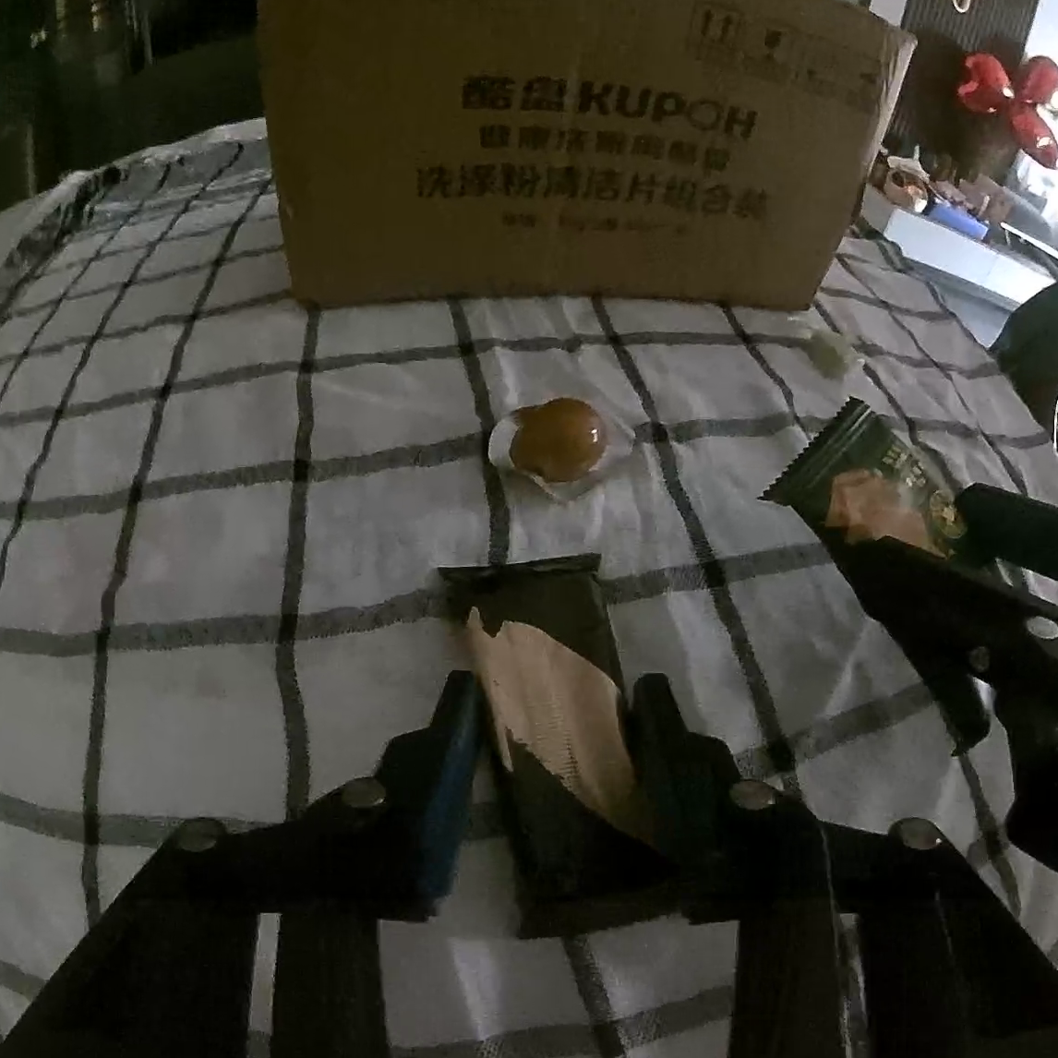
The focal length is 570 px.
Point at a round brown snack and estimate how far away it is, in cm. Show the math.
Pixel: (560, 436)
Opposite edges: (517, 432), (605, 447)
Apparent size = sqrt((605 - 517)^2 + (447 - 432)^2) = 89 px
Real size ≈ 2.6 cm
Depth = focal length * real size / apparent size = 570 * 2.6 / 89 = 16.7 cm
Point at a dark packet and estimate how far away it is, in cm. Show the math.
Pixel: (540, 636)
Opposite edges: (495, 754), (621, 726)
Apparent size = sqrt((621 - 495)^2 + (754 - 726)^2) = 129 px
Real size ≈ 2.7 cm
Depth = focal length * real size / apparent size = 570 * 2.7 / 129 = 11.9 cm
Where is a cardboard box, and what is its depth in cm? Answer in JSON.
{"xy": [494, 111], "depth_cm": 14.7}
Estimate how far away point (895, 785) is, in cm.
12.3
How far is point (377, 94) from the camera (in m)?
0.13
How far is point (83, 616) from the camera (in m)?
0.12
